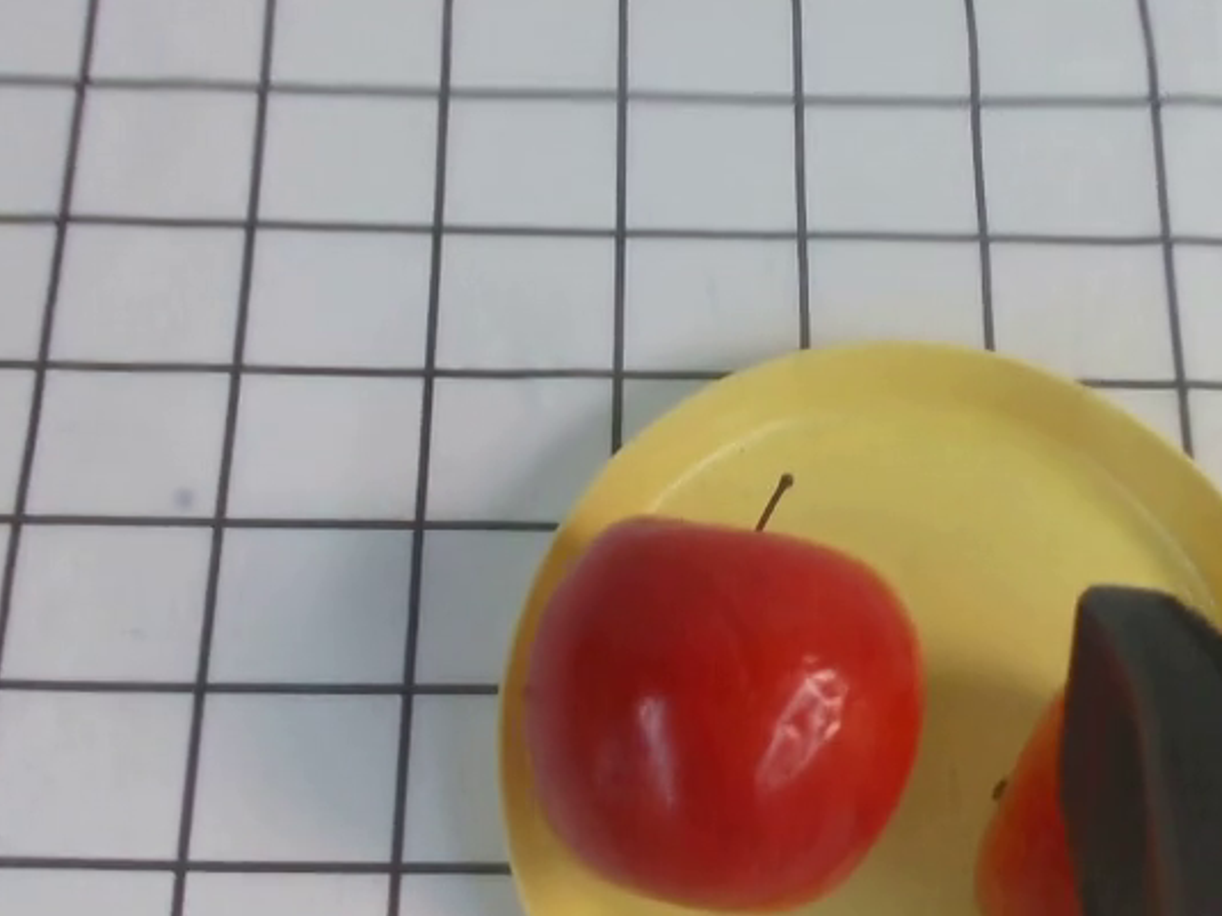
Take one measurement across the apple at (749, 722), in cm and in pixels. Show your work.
True size ≈ 7.7 cm
Opposite edges: (528, 680), (913, 754)
Size in pixels = sqrt((913 - 528)^2 + (754 - 680)^2) = 392 px
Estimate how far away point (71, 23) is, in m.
0.38
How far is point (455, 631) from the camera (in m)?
0.33
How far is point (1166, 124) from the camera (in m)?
0.38
